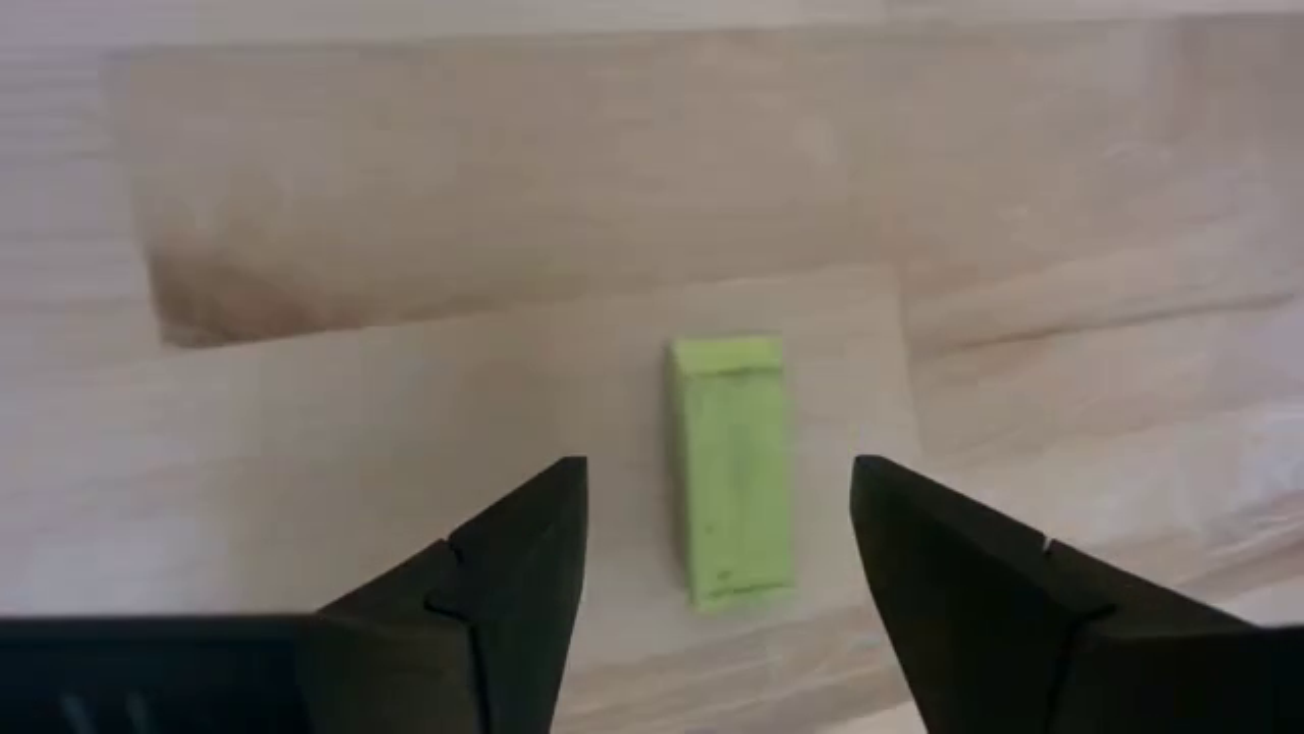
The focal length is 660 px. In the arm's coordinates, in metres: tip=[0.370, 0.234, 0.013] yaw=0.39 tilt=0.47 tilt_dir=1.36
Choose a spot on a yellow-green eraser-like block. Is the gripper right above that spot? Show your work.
Yellow-green eraser-like block: pixel (726, 370)
Going straight down, the gripper lands at: (687, 469)
Error right in the picture ≈ 0.008 m
Error up in the picture ≈ 0.018 m
Picture right, in the arm's axes = (cos(yaw), sin(yaw)) = (cos(0.39), sin(0.39)) = (0.925, 0.380)
Picture up, in the arm's axes = (-sin(yaw), cos(yaw)) = (-0.380, 0.925)
Move = error right × picture right + error up × picture up = 0.008 × (0.925, 0.380) + 0.018 × (-0.380, 0.925) = (0.001, 0.020) m
New position = tip + move = (0.370, 0.234) + (0.001, 0.020) = (0.371, 0.254) m
Length of the move = √(0.001² + 0.020²) = 0.02002 m
Lined up (within 0.02 m)? 0.02002 ≥ 0.02, so no
